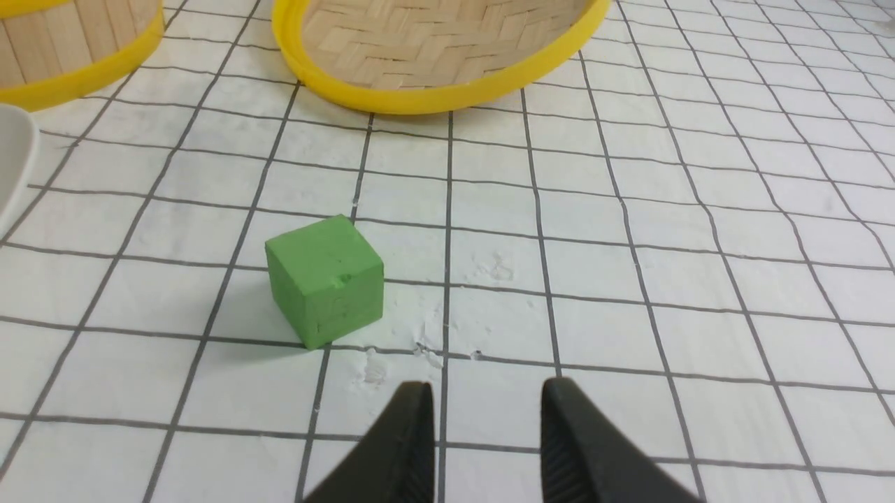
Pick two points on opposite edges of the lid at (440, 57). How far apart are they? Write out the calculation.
True span ≈ 16.8 cm
Endpoints: (284, 57), (569, 57)
Span in the image = 569 − 284 = 285 px
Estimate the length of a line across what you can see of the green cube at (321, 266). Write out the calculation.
True span ≈ 4.7 cm
Endpoints: (303, 227), (352, 331)
Span in the image = √((352 − 303)² + (331 − 227)²) = 115 px
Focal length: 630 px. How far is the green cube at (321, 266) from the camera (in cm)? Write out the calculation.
Distance = focal length × true span ÷ span in the image = 630 × 4.7 ÷ 115 = 25.7 cm
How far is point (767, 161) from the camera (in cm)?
40.1
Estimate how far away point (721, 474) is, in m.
0.239
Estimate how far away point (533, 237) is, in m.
0.322
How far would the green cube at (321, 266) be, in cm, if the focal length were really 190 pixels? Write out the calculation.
Distance = focal length × true span ÷ span in the image = 190 × 4.7 ÷ 115 = 7.8 cm
